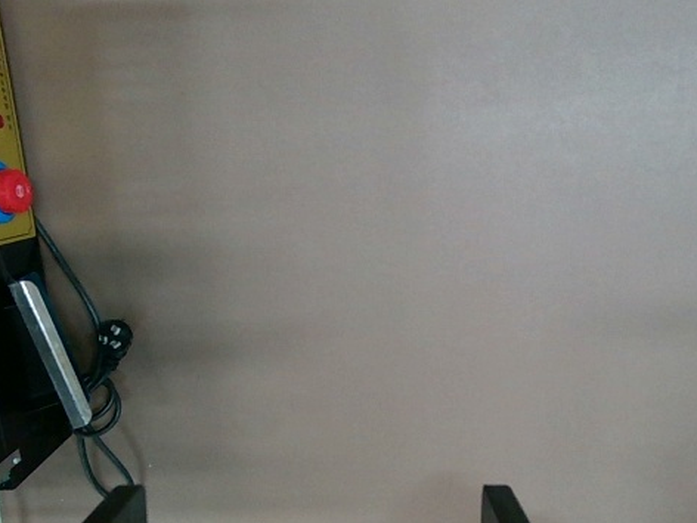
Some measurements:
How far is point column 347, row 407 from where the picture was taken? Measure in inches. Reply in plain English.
The distance between the lens and point column 347, row 407 is 24.5 inches.

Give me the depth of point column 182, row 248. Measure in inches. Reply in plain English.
The estimated depth of point column 182, row 248 from the camera is 23.4 inches.

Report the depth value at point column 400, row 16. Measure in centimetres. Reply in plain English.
The distance between the lens and point column 400, row 16 is 54.4 centimetres.

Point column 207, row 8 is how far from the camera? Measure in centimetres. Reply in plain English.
From the lens, point column 207, row 8 is about 55.3 centimetres away.

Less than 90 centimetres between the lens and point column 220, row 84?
Yes.

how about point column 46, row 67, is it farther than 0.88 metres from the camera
No.

